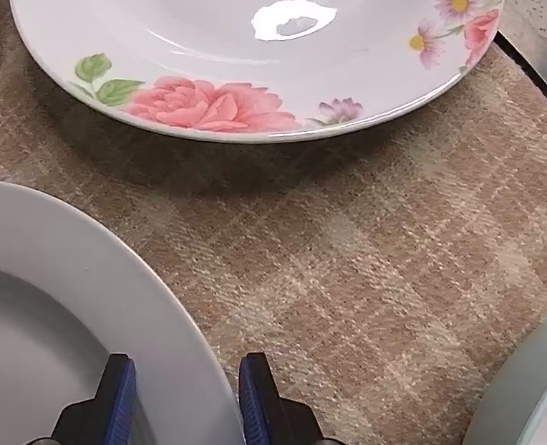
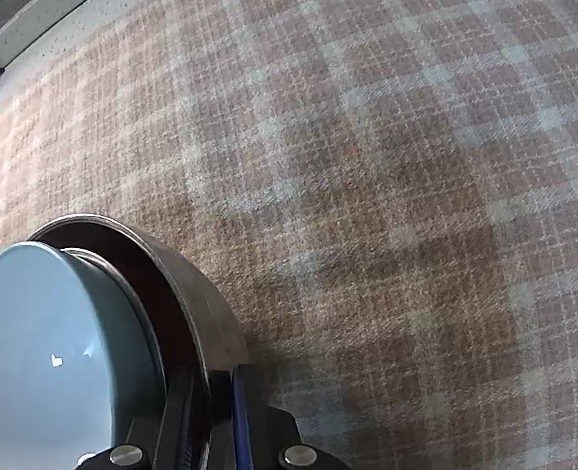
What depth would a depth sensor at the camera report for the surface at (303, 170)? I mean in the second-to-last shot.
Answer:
roughly 0.144 m
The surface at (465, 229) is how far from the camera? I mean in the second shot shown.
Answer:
roughly 0.174 m
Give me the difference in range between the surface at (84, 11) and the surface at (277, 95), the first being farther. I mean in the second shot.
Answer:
roughly 0.172 m
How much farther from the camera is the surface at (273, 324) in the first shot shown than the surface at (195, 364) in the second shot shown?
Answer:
0.023 m
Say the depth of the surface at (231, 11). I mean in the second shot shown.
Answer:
roughly 0.250 m
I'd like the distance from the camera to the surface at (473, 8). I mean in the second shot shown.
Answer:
roughly 0.196 m
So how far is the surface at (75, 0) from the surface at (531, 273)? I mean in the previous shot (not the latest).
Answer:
roughly 0.187 m
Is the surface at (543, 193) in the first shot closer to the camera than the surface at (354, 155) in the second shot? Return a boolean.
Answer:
true
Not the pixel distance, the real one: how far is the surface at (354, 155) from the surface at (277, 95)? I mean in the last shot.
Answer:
roughly 0.059 m
